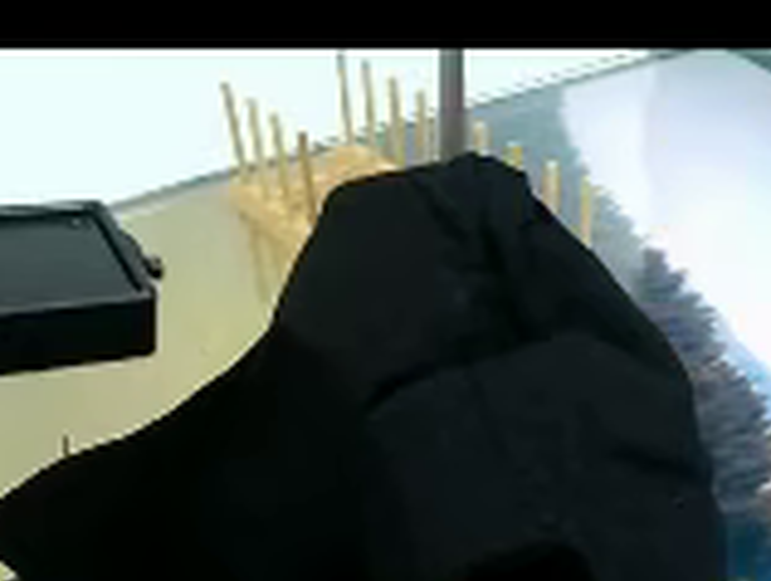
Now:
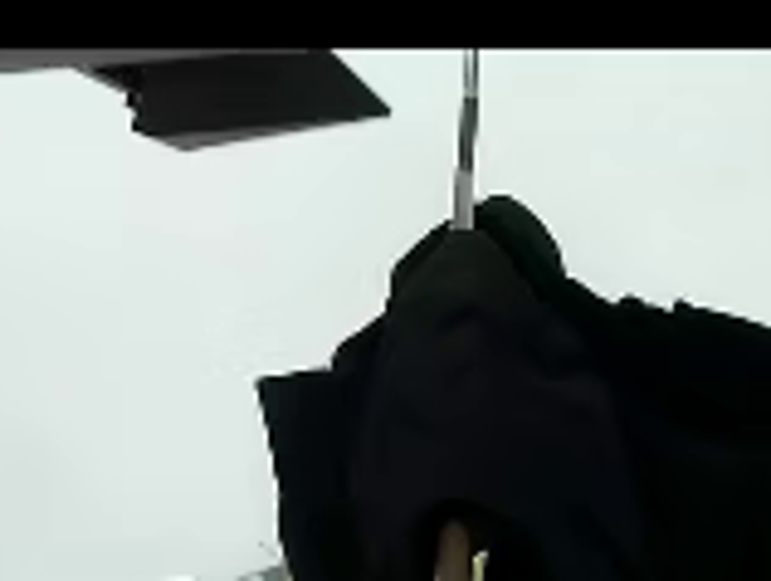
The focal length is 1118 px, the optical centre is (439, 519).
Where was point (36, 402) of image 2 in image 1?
out of view
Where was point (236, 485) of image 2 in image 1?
out of view
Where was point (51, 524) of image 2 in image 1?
out of view
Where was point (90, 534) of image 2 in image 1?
out of view
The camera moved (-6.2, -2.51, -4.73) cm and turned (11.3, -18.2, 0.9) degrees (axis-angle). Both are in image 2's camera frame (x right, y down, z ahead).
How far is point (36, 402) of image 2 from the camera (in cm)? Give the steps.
Same point in image 1: out of view, so can't triangulate
Estimated depth ~ 95.4 cm
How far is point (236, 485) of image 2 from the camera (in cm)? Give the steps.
Same point in image 1: out of view, so can't triangulate
Estimated depth ~ 105.0 cm
